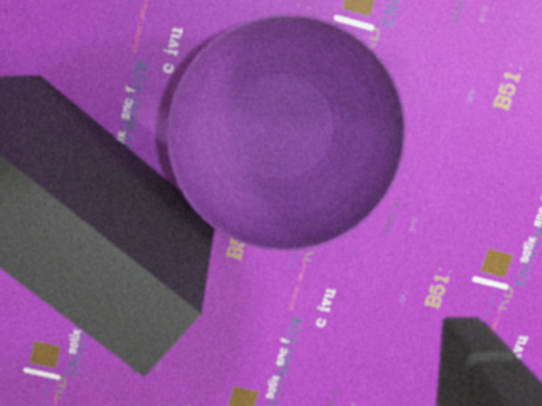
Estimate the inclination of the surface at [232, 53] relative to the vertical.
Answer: 38 deg
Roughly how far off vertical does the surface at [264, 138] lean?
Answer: 90 deg
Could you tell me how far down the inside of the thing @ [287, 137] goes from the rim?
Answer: 6.1 cm
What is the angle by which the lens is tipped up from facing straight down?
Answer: 16 deg
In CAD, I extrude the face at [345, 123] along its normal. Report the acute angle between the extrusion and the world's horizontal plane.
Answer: 57 deg
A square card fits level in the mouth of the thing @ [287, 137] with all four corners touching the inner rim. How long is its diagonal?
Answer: 16.6 cm
